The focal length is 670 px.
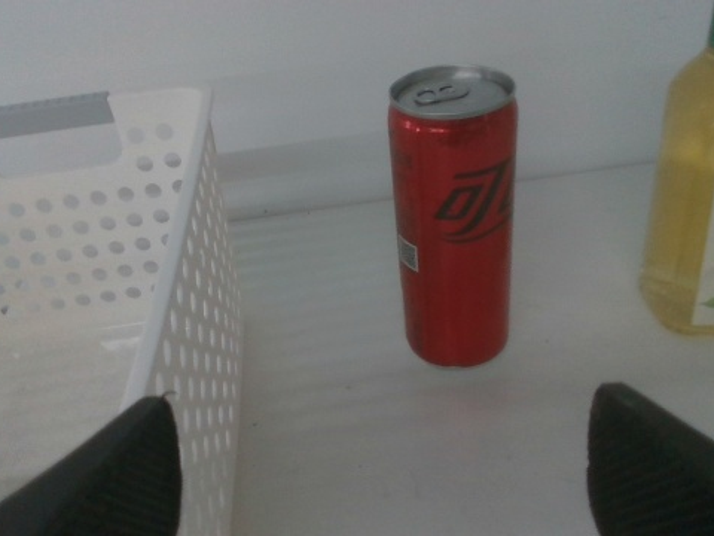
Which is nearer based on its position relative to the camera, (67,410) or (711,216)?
(711,216)

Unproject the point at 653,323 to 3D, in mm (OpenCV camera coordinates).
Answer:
(161, 30, 365)

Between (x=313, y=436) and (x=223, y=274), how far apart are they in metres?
0.09

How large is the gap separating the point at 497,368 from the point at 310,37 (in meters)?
0.24

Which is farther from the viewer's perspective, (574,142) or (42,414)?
(574,142)

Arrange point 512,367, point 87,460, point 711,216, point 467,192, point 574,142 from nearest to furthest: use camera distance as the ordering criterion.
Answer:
point 87,460 < point 467,192 < point 711,216 < point 512,367 < point 574,142

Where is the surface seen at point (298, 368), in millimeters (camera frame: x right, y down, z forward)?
(-32, 56, 372)

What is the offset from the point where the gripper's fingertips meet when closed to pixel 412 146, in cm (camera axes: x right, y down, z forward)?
(1.7, -7.9, 15.8)

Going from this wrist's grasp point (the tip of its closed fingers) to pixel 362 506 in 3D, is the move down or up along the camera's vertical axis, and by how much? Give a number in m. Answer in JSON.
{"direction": "down", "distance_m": 0.076}

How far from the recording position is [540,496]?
0.29 metres

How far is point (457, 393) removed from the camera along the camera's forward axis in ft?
1.12

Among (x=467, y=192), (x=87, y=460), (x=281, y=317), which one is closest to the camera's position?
(x=87, y=460)

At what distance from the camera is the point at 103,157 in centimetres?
36.0

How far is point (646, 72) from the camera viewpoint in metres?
0.46

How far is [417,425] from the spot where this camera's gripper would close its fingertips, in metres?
0.22

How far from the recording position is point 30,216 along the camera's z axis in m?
0.37

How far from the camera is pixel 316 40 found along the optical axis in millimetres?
437

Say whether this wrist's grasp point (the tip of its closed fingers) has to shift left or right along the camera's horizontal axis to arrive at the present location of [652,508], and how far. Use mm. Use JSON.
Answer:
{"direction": "right", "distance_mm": 36}

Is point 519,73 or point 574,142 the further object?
point 574,142

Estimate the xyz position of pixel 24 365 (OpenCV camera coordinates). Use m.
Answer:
(-0.191, 0.056, 0.392)

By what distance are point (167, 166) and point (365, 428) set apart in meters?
0.17

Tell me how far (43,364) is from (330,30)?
0.877 feet

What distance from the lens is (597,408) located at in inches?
4.43

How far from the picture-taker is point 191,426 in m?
0.23

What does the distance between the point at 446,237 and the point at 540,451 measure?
0.353ft

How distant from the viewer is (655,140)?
492 millimetres

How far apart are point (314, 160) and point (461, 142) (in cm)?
23.6
